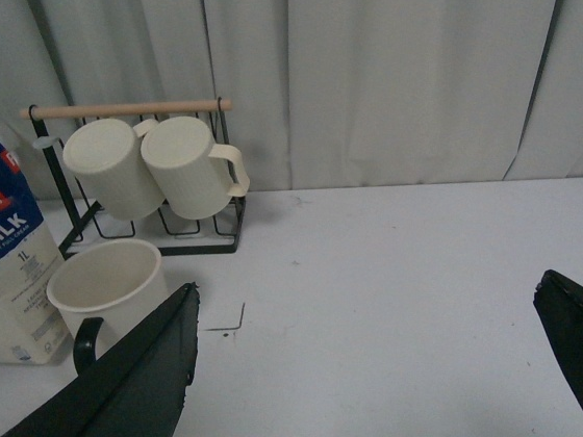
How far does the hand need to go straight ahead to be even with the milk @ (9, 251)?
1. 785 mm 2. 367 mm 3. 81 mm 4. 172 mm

4. 172 mm

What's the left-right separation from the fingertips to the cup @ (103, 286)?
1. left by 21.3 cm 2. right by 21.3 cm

1. left by 21.3 cm

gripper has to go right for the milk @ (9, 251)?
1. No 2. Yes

1. No

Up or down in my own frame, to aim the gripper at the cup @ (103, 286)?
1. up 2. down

2. down

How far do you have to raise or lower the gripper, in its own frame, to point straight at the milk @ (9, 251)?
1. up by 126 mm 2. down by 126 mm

2. down by 126 mm

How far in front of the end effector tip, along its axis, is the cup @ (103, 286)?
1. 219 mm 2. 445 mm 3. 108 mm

1. 219 mm

